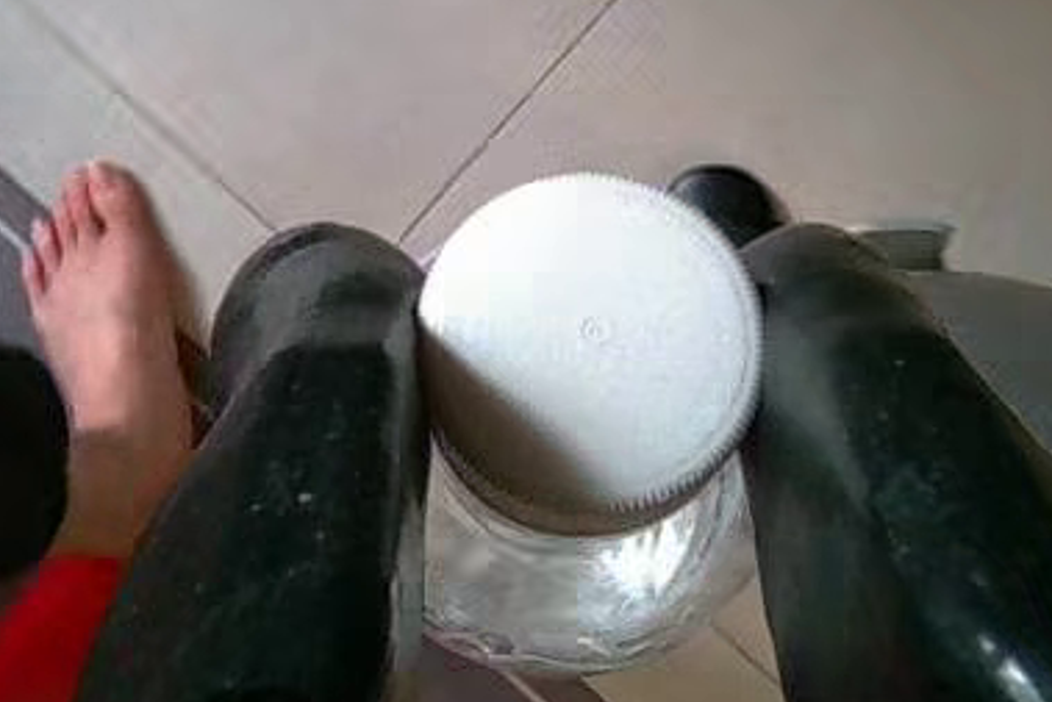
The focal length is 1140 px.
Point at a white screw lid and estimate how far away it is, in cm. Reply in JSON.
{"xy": [589, 312], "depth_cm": 8.5}
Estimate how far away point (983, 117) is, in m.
0.618
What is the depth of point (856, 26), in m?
0.621
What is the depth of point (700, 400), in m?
0.083
